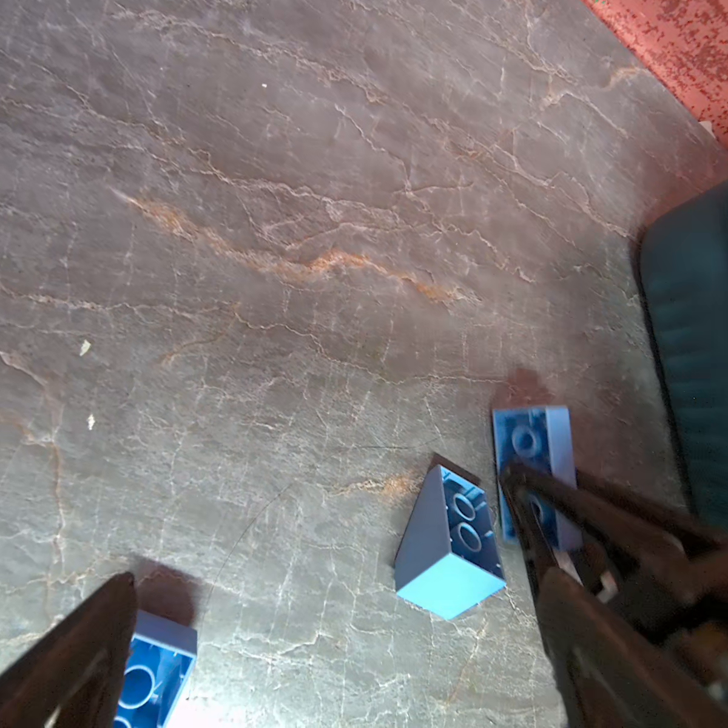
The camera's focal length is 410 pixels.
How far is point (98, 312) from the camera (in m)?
0.18
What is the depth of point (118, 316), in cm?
17.8
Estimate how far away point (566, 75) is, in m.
0.28
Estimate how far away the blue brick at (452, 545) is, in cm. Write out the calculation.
True size ≈ 4.4 cm
Edges: (406, 529), (499, 562)
Apparent size = √((499 − 406)² + (562 − 529)²) = 99 px
Depth = focal length × true size ÷ apparent size = 410 × 4.4 ÷ 99 = 18.2 cm
